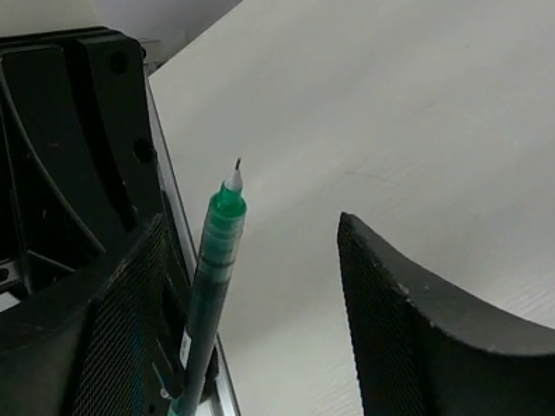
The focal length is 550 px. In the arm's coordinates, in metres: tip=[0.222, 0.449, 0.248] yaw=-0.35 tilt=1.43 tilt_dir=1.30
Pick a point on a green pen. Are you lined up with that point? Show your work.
Green pen: pixel (205, 300)
Where the gripper would land if lowered vertically: (251, 230)
Gap right in the image ≈ -0.016 m
Gap up in the image ≈ -0.015 m
Image right, in the arm's axes = (cos(yaw), sin(yaw)) = (cos(-0.35), sin(-0.35)) = (0.939, -0.343)
Image up, in the arm's axes = (-sin(yaw), cos(yaw)) = (0.343, 0.939)
Move = gap right * image right + gap up * image up = -0.016 * (0.939, -0.343) + (-0.015) * (0.343, 0.939) = (-0.020, -0.009) m
Goal = tip + move = (0.222, 0.449) + (-0.020, -0.009) = (0.202, 0.440) m
Distance to move = sqrt((-0.020)^2 + (-0.009)^2) = 0.022 m
Lined up (within 0.02 m)? 0.022 >= 0.02, so no
